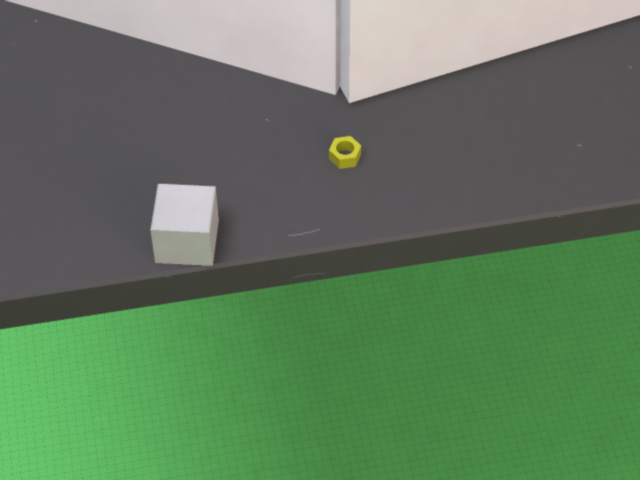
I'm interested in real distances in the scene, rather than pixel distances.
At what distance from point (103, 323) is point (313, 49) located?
3.620ft

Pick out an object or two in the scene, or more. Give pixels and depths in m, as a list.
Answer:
- cube (185, 224): 0.888 m

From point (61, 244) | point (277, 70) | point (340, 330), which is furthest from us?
point (340, 330)

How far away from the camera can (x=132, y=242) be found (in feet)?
3.021

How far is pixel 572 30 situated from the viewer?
1.006 m

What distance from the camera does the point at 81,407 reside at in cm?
194.3

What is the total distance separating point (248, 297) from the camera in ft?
6.677

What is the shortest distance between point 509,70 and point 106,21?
246mm

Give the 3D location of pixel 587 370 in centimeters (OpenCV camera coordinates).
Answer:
(31.7, 15.5, 196.9)

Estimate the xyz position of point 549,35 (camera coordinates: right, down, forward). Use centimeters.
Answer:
(13.8, -12.3, 100.1)

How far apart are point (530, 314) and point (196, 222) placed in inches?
46.37

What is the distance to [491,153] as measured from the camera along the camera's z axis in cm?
95.8

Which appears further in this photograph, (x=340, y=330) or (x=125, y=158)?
(x=340, y=330)

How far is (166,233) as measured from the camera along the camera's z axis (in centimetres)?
88.9

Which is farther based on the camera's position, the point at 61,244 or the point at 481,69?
the point at 481,69

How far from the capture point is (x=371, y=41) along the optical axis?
943 mm

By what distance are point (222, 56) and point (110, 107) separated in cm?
7.4

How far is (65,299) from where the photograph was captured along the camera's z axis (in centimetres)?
90.9
